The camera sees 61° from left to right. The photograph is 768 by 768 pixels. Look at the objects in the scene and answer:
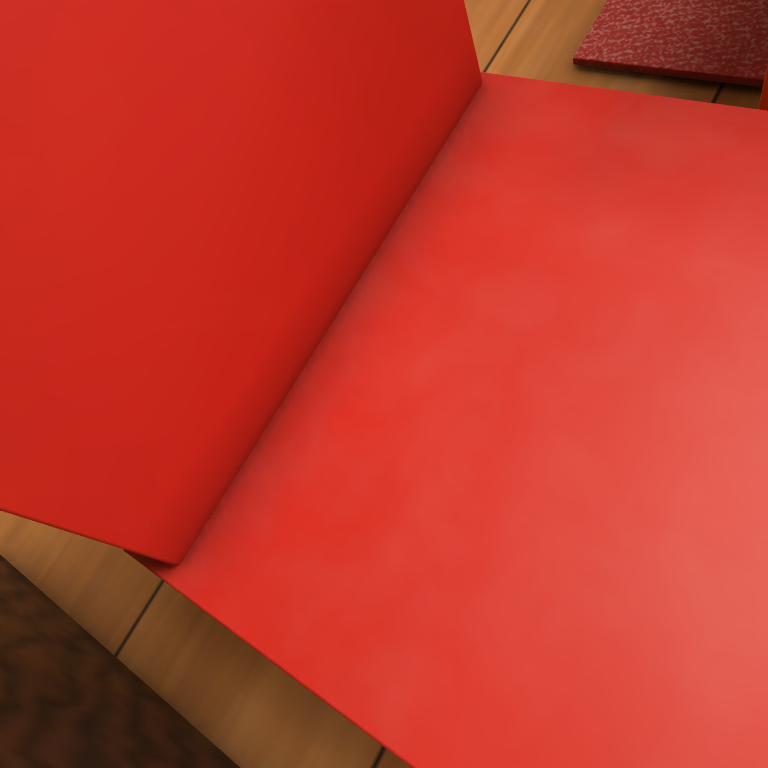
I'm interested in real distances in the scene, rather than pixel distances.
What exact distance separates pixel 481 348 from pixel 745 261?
5.09 inches

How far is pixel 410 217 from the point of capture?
0.383 metres

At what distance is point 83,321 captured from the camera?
0.237 m

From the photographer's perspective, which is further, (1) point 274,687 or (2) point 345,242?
(1) point 274,687

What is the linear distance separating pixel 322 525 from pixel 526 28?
77.7 centimetres

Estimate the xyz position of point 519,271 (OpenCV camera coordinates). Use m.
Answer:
(0.072, -0.059, 0.343)

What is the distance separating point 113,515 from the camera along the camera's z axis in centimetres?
28.2

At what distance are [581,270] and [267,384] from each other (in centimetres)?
17.2

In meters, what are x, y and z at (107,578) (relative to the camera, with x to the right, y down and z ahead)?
(-0.293, 0.206, 0.688)

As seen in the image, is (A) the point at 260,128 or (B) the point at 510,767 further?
(A) the point at 260,128

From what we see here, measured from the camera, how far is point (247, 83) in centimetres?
26.0

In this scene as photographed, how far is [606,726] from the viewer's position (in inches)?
9.63

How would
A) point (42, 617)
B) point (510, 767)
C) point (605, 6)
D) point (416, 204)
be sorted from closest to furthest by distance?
point (510, 767) < point (416, 204) < point (42, 617) < point (605, 6)

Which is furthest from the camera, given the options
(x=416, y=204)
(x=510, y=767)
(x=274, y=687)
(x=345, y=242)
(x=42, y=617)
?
(x=42, y=617)

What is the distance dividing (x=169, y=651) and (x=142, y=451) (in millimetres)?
428

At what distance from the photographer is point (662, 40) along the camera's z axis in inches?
29.16

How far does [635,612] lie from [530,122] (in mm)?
277

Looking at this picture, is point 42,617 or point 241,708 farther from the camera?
point 42,617

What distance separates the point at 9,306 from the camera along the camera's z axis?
0.698ft

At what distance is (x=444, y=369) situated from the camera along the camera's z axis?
1.090ft

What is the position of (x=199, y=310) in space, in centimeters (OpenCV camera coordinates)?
(-8.0, -3.2, 28.1)

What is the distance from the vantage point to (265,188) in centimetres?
28.8

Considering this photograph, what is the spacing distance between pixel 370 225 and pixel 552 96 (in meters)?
0.139
